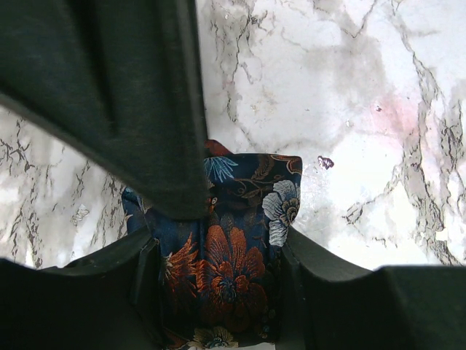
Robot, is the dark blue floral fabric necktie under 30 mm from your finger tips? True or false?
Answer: false
